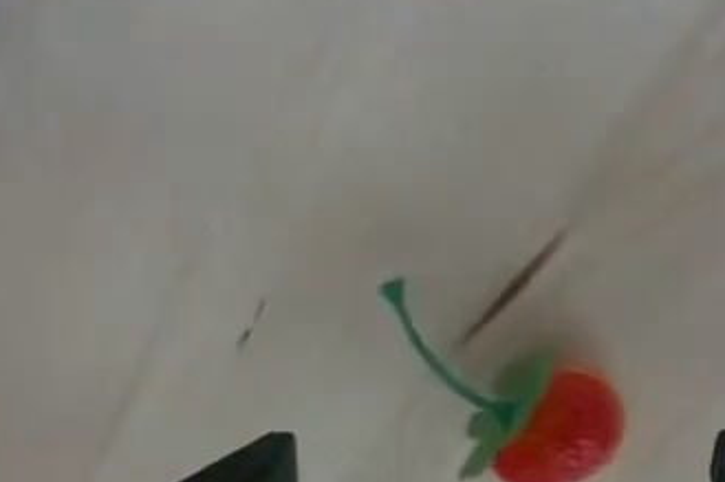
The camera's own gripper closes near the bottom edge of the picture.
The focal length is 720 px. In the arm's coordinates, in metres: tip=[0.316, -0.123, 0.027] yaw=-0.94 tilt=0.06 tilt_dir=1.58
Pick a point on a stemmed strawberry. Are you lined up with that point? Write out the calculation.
Stemmed strawberry: at (552, 425)
Going straight down, the gripper lands at: (478, 389)
Error right in the picture ≈ 0.014 m
Error up in the picture ≈ -0.005 m
Picture right, in the arm's axes = (cos(yaw), sin(yaw)) = (cos(-0.94), sin(-0.94)) = (0.590, -0.808)
Picture up, in the arm's axes = (-sin(yaw), cos(yaw)) = (0.808, 0.590)
Move = error right × picture right + error up × picture up = 0.014 × (0.590, -0.808) + (-0.005) × (0.808, 0.590) = (0.004, -0.014) m
Target = tip + move = (0.316, -0.123) + (0.004, -0.014) = (0.320, -0.137) m
Length of the move = √(0.004² + (-0.014)²) = 0.015 m
Lined up (within 0.02 m)? 0.015 < 0.02, so yes
